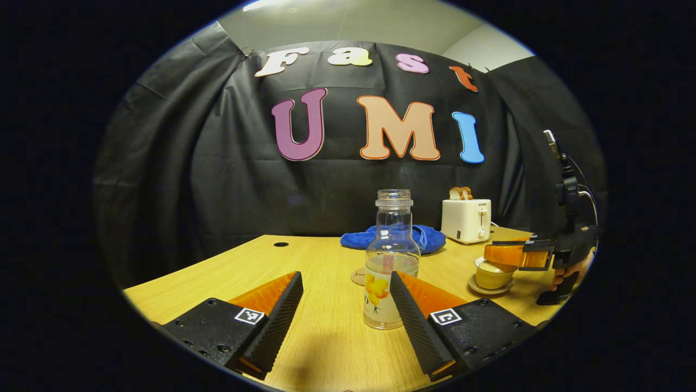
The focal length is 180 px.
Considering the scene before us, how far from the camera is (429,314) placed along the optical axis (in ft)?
0.218

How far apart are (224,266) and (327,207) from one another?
1.368 feet

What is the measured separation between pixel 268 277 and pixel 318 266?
0.119 meters

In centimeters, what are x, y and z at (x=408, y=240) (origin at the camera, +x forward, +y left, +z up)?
(15.1, -5.6, -4.2)

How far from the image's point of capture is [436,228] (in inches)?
24.60

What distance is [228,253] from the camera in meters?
0.404

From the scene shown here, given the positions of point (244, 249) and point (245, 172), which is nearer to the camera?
point (244, 249)

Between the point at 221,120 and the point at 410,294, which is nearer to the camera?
the point at 410,294

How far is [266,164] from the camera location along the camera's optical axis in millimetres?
615

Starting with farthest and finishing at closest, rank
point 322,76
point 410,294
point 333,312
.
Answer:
1. point 322,76
2. point 333,312
3. point 410,294

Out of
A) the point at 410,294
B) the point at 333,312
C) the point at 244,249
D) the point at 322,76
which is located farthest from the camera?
the point at 322,76

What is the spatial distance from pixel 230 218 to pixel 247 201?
12.4 cm

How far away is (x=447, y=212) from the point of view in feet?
1.833

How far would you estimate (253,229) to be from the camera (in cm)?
63.0

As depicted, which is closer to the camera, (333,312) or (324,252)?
(333,312)

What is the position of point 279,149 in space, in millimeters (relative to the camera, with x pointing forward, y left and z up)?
(606, 259, 218)

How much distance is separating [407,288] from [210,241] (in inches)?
32.66

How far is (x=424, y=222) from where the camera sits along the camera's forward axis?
62.4cm

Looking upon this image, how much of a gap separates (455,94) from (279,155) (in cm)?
90.0

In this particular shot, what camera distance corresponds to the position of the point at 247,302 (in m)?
0.078

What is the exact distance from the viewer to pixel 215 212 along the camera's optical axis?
23.16 inches

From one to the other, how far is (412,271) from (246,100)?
903 mm

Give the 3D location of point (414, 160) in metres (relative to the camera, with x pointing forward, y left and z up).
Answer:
(0.608, -0.254, 0.171)
